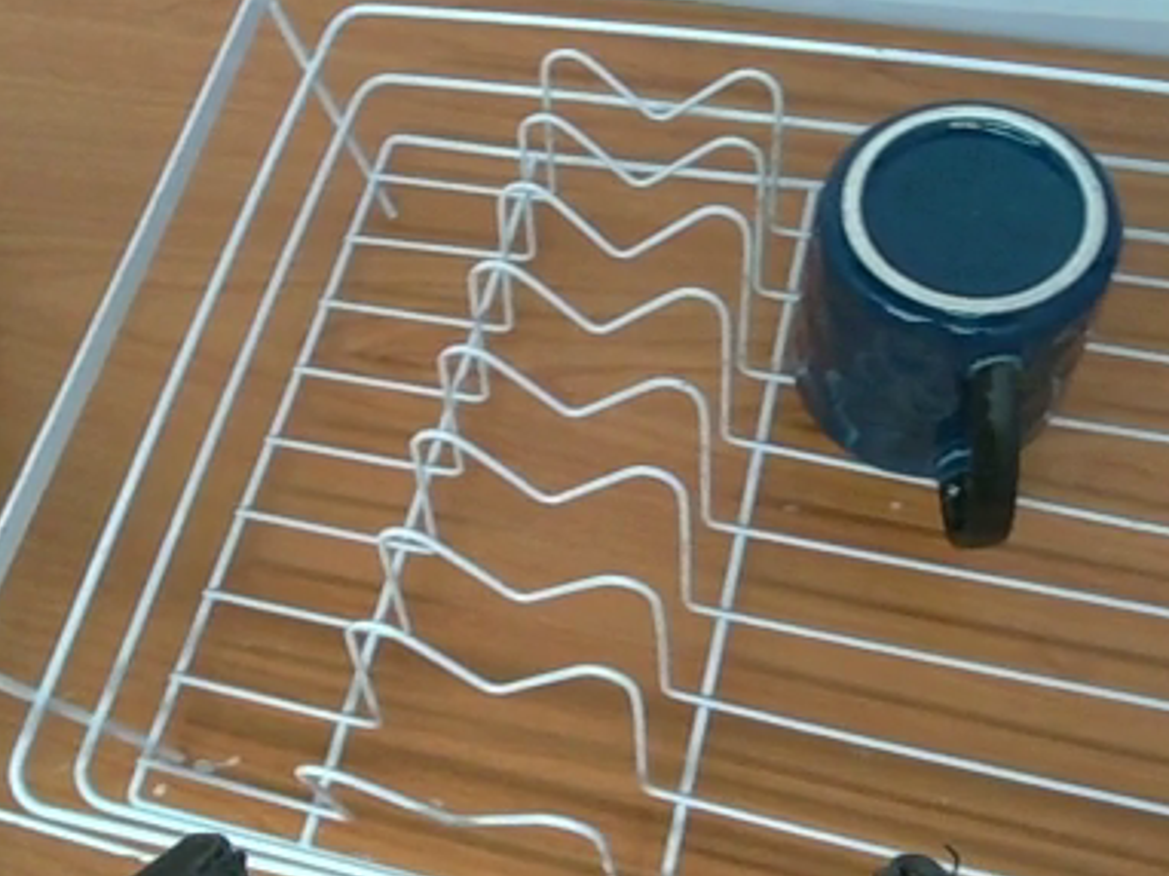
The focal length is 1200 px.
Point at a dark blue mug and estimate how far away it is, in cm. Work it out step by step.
Position in the image: (968, 228)
Opposite edges: (873, 463), (1016, 111)
Apparent size = sqrt((1016 - 873)^2 + (463 - 111)^2) = 380 px
Actual size ≈ 11.5 cm
Distance from the camera = focal length * actual size / apparent size = 1200 * 11.5 / 380 = 36.3 cm
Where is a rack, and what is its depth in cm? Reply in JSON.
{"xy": [460, 727], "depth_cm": 39.7}
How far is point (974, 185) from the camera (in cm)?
33.6
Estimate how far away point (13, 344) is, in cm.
49.4
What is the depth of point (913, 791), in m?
0.372
